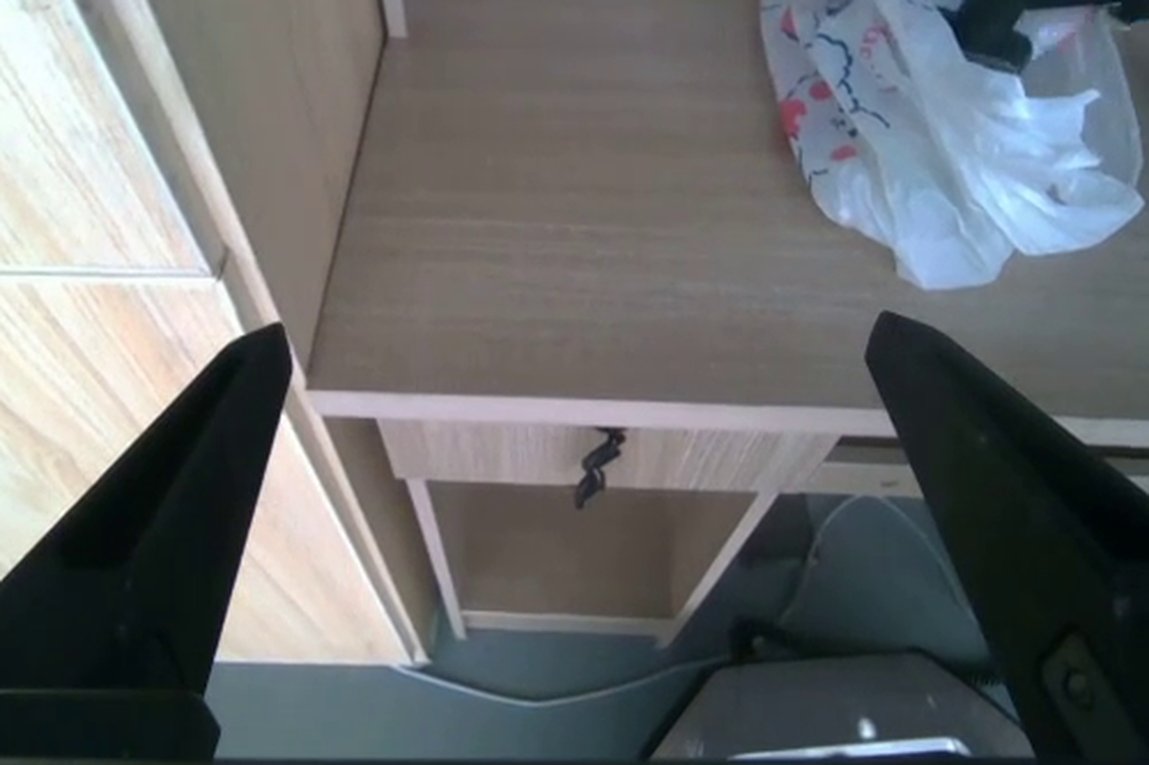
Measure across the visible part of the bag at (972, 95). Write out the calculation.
Real size ≈ 22.3 cm
Edges: (788, 138), (1119, 62)
Size in the image = sqrt((1119 - 788)^2 + (138 - 62)^2) = 340 px
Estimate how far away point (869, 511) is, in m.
1.110
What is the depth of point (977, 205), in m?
0.400
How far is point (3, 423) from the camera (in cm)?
41.1
